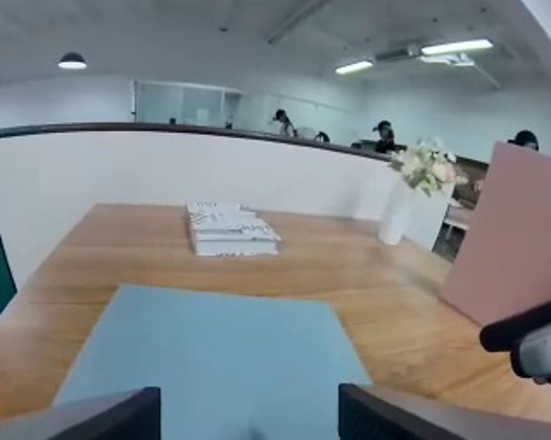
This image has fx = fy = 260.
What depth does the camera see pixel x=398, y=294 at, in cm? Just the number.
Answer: 46.8
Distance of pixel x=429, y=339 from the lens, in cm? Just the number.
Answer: 34.7
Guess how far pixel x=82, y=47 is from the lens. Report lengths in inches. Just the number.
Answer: 158.3
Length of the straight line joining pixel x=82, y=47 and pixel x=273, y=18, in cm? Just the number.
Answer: 381.9
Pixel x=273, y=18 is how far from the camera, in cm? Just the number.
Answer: 457.0
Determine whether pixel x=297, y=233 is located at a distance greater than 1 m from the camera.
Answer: No.
